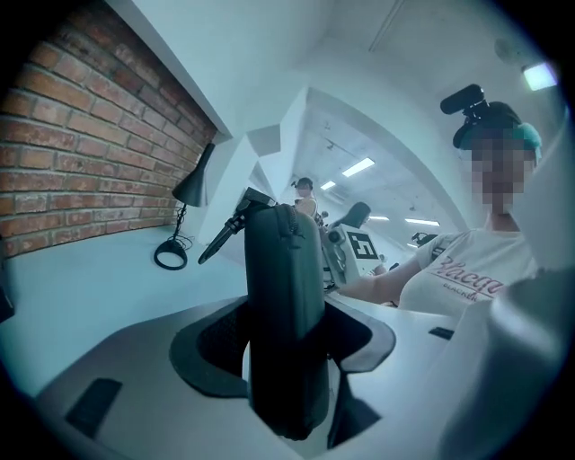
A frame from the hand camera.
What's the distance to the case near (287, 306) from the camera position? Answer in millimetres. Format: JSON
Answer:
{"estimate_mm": 82}
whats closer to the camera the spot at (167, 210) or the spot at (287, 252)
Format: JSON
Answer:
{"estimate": "spot at (287, 252)"}
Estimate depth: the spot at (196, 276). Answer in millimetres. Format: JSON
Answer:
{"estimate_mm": 448}
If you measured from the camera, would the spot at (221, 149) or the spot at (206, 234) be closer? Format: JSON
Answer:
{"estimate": "spot at (221, 149)"}
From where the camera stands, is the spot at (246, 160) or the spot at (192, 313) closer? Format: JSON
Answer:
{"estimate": "spot at (192, 313)"}
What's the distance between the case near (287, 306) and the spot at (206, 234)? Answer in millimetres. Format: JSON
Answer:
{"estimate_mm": 903}
